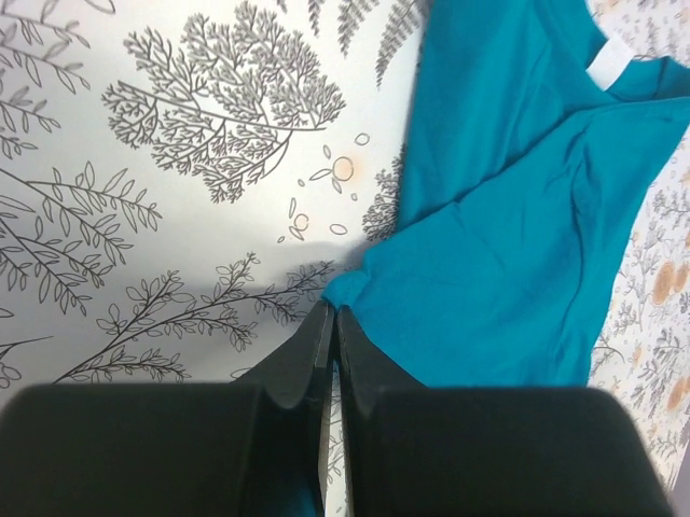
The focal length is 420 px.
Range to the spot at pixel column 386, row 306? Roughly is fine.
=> ~18 centimeters.
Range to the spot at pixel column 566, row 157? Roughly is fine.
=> ~22 centimeters.
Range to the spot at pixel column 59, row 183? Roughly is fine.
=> ~11 centimeters.
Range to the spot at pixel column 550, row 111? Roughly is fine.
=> ~21 centimeters.
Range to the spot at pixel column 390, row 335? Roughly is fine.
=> ~18 centimeters.
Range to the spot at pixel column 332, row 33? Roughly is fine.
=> ~14 centimeters.
